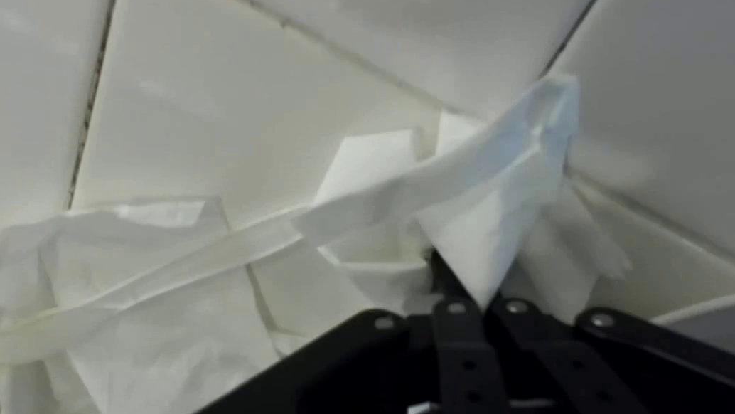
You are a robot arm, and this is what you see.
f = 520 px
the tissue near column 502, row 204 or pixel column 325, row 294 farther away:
Pixel column 325, row 294
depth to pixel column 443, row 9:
134 mm
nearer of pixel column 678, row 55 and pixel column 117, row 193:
Pixel column 678, row 55
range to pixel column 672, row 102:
141 mm
